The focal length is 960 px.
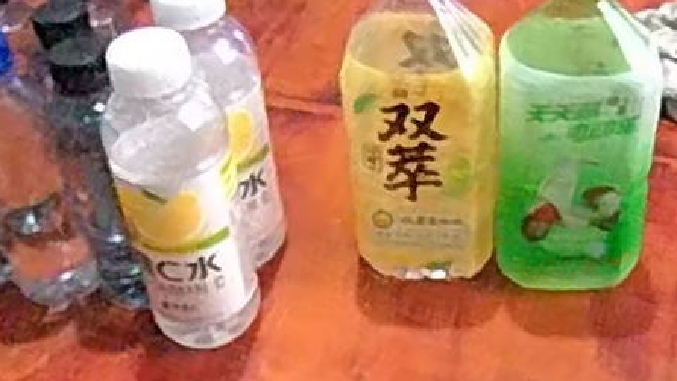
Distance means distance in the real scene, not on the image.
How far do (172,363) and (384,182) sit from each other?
16.9cm

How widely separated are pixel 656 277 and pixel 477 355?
0.435 feet

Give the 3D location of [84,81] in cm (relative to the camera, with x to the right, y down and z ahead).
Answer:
(-14.7, -6.3, 56.8)

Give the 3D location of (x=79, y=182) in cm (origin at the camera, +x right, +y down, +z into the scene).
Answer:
(-16.2, -0.5, 61.7)

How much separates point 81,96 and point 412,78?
0.199 metres

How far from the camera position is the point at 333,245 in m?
0.652

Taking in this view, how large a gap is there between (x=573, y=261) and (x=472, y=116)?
113 mm

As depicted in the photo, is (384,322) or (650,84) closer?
(650,84)

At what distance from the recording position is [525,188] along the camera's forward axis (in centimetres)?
55.1

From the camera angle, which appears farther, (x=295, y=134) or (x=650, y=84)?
(x=295, y=134)

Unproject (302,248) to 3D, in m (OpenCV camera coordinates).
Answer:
(-0.024, 0.039, 0.654)

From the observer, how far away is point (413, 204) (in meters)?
0.575

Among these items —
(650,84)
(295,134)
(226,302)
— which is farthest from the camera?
(295,134)

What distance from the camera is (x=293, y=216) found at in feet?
2.247

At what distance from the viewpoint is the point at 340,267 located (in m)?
0.634

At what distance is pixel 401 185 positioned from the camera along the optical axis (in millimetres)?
569

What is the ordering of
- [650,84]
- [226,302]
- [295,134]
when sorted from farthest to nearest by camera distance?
[295,134] > [226,302] > [650,84]

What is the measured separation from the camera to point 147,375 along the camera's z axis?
0.583m

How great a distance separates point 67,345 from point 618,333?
1.112ft

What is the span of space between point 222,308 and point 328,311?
0.072 m

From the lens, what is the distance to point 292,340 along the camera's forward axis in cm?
59.0

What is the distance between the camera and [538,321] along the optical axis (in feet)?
1.916
